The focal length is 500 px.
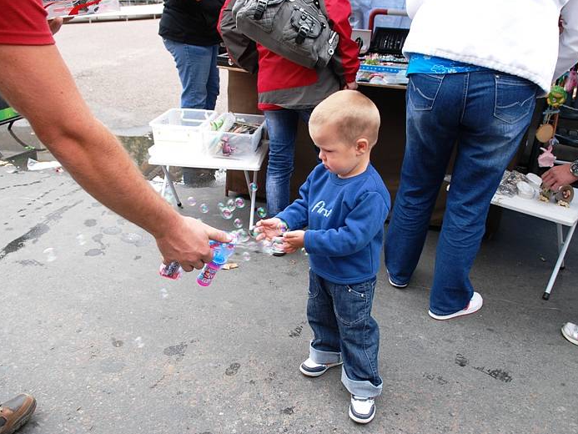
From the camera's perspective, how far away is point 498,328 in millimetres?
2736

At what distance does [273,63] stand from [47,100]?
2.00m

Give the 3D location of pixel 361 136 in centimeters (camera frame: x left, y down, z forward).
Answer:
(-26, -29, 181)

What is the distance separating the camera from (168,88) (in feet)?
26.4

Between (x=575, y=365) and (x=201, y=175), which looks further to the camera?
(x=201, y=175)

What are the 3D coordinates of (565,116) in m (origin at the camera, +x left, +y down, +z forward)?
(-2.29, -0.83, 4.11)

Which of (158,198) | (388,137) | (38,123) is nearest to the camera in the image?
(38,123)

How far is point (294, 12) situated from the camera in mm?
2774

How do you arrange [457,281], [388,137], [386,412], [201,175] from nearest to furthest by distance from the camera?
[386,412] → [457,281] → [388,137] → [201,175]

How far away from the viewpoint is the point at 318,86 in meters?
3.08

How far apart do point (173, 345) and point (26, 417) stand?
0.70 metres

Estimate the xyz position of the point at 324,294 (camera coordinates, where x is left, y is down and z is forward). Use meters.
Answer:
(-0.15, 0.33, 2.16)

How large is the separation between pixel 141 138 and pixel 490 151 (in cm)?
434

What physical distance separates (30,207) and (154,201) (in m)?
2.96

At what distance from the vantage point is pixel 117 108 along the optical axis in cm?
686

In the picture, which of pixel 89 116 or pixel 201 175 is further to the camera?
pixel 201 175

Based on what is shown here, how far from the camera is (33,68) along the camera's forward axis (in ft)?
3.96

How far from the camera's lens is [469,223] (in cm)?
256

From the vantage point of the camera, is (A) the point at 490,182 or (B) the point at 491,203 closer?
(A) the point at 490,182

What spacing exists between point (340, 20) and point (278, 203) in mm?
1278

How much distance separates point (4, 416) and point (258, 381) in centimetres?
104

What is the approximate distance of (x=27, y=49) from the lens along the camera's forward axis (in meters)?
1.20

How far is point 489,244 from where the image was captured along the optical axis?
3.59 meters
